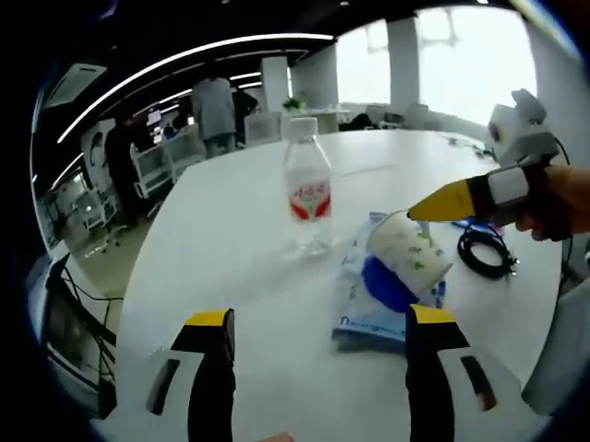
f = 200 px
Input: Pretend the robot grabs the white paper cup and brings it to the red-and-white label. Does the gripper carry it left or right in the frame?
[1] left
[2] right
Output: [1]
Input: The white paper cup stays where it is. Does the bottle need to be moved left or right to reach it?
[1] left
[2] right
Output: [2]
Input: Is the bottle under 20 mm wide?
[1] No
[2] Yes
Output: [1]
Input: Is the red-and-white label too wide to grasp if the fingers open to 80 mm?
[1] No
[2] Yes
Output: [1]
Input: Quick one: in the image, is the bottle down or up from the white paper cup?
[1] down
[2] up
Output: [2]
